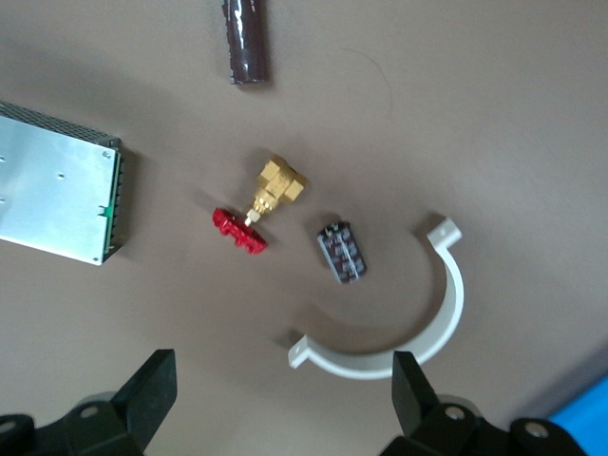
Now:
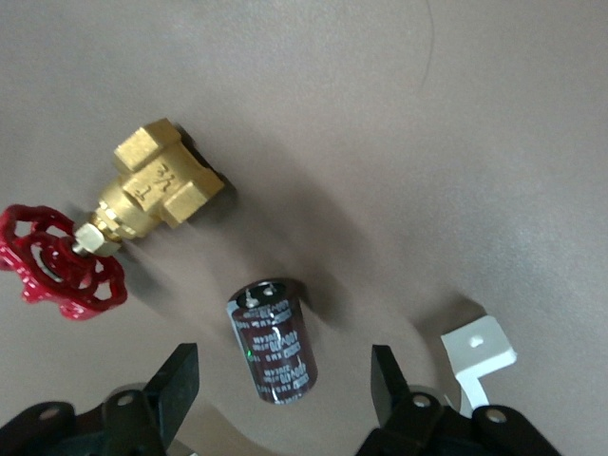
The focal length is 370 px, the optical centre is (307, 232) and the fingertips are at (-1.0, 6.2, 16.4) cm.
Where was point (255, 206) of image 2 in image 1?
[320, 187]
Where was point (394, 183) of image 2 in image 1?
[386, 162]
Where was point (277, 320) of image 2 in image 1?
[345, 238]
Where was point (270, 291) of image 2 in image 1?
[336, 226]
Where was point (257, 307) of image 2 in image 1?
[333, 234]
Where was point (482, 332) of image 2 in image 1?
[444, 227]
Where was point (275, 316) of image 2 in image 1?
[343, 237]
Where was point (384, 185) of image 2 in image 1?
[381, 164]
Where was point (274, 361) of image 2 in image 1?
[346, 259]
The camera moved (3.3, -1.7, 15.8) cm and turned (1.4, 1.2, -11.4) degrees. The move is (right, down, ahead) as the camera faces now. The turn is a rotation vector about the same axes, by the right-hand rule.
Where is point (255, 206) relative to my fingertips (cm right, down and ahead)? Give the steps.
Same point in image 1: (320, 187)
Lens distortion: small
With the camera's turn undone = (320, 187) rotated by (-1.4, -1.2, 11.4) degrees = (320, 199)
Shift in x = 320 - 255 = 65 px
Pixels from centre = 320 - 307 = 13 px
Depth = (focal length * move right - pixels from centre * move ahead) / shift = (370 * 3.3 - 13 * 15.8) / 65 = (1221 - 205.4) / 65 = 1015.6 / 65 = 15.6 cm
Right of the camera = (x - centre x) * depth / focal length = (255 - 307) * 15.6 / 370 = -2.2 cm
Down from the camera = (y - centre y) * depth / focal length = (206 - 232) * 15.6 / 370 = -1.1 cm
From the fingertips = (right, down, depth) - fingertips = (-2.2, -1.1, 15.6) - (-1.0, 6.2, 16.4) = (-1.2, -7.3, -0.8) cm
If I closed now, would that point be between the fingertips? no
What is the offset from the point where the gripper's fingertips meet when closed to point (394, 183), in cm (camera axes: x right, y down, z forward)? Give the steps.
Same point in image 1: (386, 162)
Lens distortion: small
With the camera's turn undone = (386, 162) rotated by (-1.4, -1.2, 11.4) degrees = (389, 188)
Shift in x = 389 - 394 = -5 px, too small to triangulate
Depth by eye ≈ 15.0 cm
Right of the camera = (x - centre x) * depth / focal length = (394 - 307) * 15.0 / 370 = 3.5 cm
Down from the camera = (y - centre y) * depth / focal length = (183 - 232) * 15.0 / 370 = -2.0 cm
From the fingertips = (right, down, depth) - fingertips = (3.5, -2.0, 15.0) - (-1.0, 6.2, 16.4) = (4.5, -8.2, -1.4) cm
If I closed now, would that point be between the fingertips? no
